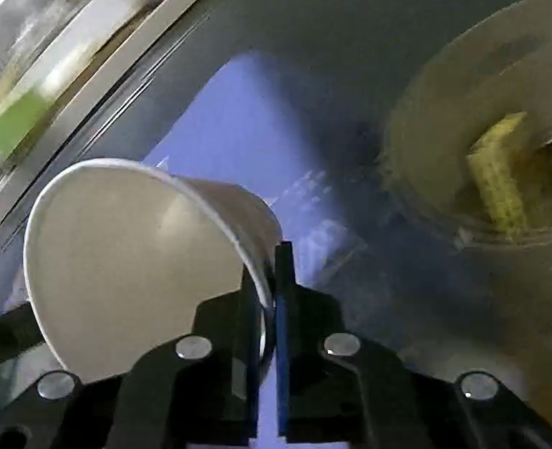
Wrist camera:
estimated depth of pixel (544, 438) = 0.06 meters
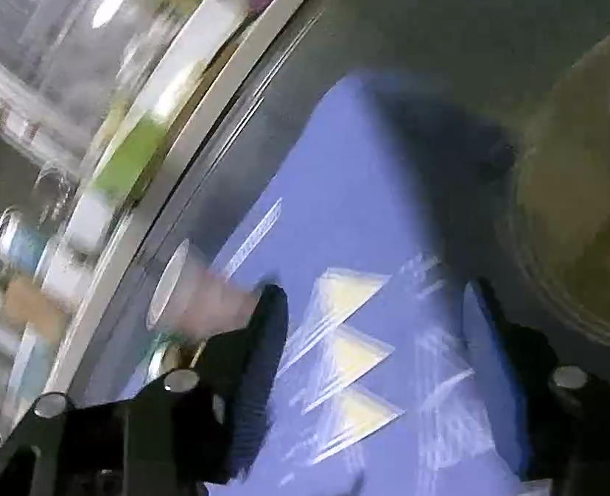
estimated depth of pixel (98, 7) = 1.23 meters
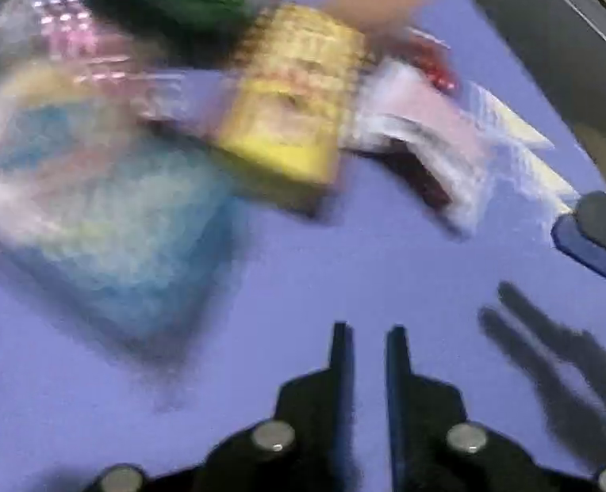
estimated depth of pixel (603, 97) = 0.59 meters
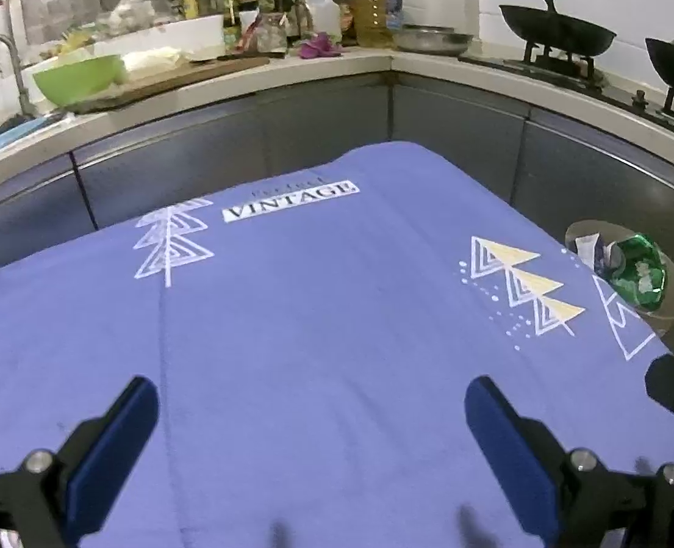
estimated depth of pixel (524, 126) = 0.65 meters
